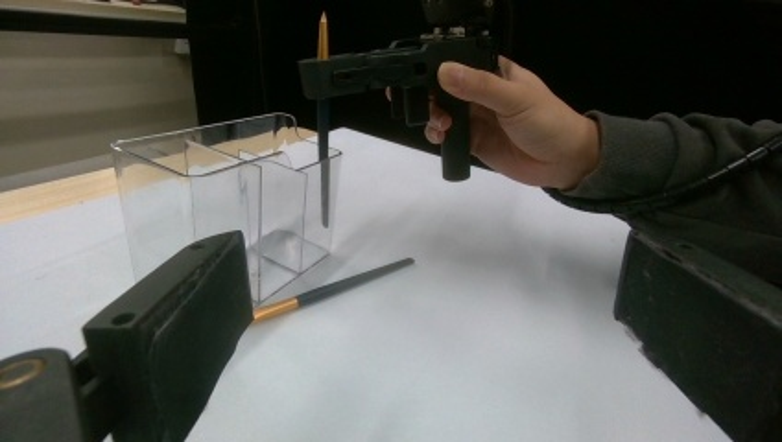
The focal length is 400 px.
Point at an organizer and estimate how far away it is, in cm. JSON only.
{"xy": [216, 179], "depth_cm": 18.8}
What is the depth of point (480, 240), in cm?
38.7
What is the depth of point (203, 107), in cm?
130.0
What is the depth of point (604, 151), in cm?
28.3
